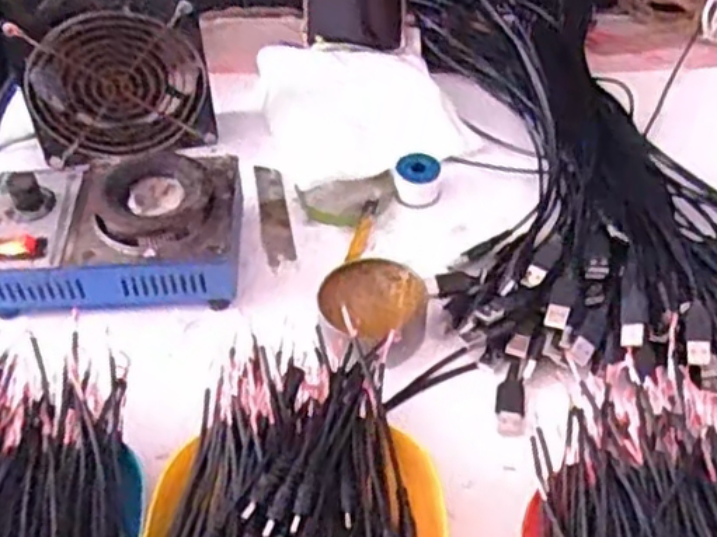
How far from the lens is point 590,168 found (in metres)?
0.581

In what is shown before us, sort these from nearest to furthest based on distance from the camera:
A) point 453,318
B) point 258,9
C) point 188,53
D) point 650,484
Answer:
point 650,484, point 453,318, point 188,53, point 258,9

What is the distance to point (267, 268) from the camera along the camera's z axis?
22.35 inches

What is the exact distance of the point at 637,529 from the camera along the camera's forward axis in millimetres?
390

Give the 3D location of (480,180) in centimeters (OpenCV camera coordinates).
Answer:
(8.6, -6.2, 62.8)

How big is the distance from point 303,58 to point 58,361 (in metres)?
0.306

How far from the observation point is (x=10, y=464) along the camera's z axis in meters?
0.434

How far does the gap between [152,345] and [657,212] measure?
31.6cm

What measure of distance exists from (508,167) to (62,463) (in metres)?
0.362

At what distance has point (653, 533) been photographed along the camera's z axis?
384mm

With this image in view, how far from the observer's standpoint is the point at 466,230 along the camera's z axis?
0.599 m

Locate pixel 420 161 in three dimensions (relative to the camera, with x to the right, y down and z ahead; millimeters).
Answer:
(41, -71, 598)

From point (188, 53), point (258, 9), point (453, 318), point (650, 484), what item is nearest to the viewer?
point (650, 484)

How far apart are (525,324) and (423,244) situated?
0.104 m

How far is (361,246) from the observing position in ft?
1.915

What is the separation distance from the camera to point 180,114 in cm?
63.8

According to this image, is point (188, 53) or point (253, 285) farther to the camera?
point (188, 53)

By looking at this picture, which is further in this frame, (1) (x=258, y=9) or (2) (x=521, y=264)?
(1) (x=258, y=9)

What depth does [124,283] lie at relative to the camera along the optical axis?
53.0 cm

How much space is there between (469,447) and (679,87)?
0.369 metres

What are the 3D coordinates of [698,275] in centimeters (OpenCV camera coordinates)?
(19.7, 0.4, 51.0)

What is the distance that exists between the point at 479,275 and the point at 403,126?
15.7 cm

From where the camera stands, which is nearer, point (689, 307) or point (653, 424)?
point (653, 424)
